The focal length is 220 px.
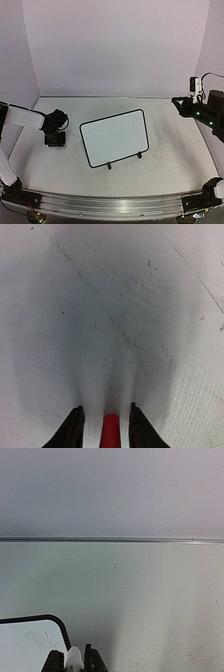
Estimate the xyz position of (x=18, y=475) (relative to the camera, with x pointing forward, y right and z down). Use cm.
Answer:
(63.6, -30.1, -28.0)

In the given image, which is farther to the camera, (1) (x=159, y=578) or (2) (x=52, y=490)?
(2) (x=52, y=490)

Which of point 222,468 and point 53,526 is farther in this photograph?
point 53,526

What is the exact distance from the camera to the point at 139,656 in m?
0.395

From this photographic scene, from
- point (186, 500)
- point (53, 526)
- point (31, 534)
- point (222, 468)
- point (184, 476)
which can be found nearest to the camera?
point (222, 468)

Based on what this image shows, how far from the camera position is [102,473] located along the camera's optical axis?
55.4 centimetres

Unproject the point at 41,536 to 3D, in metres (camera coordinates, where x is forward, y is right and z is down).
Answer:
(0.821, -0.275, -0.092)

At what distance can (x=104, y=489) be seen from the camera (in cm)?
59.1

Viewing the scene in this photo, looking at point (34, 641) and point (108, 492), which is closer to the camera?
point (34, 641)

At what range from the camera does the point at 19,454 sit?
574 millimetres

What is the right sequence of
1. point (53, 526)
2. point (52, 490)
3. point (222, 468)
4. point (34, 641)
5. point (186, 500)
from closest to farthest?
point (34, 641)
point (222, 468)
point (186, 500)
point (52, 490)
point (53, 526)

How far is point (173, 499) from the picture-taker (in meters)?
0.546

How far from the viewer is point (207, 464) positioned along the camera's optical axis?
1.482 ft

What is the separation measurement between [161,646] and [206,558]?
0.835 feet

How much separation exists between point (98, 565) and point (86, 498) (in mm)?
200

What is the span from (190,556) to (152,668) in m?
0.297

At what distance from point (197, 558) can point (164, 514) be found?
14.8 cm

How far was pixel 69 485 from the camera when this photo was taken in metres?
0.612

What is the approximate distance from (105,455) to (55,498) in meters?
0.232

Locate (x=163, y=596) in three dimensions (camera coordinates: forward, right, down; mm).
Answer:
(482, 115, 81)

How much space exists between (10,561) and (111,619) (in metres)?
0.460

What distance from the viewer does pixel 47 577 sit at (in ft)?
2.031

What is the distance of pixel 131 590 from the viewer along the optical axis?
1.704 feet
